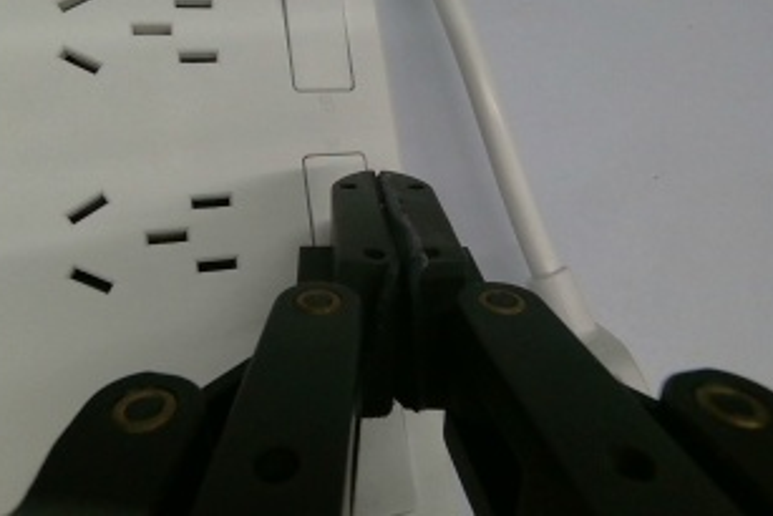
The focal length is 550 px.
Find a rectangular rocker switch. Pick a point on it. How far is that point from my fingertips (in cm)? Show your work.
Where the fingertips would meet: at (389, 224), depth: about 11.2 cm
Rectangular rocker switch: at (315, 28), depth: about 12.3 cm
Forward = object depth - fingertip depth = 12.3 - 11.2 = 1.1 cm
Right of the fingertips: about -1.5 cm
Down from the fingertips: about -4.4 cm
Straight-line distance = sqrt(forward^2 + right^2 + down^2) = sqrt(1.1^2 + (-1.5)^2 + (-4.4)^2) = 4.8 cm
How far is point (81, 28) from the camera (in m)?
0.111
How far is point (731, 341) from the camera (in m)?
0.165
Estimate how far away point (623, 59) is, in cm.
17.6
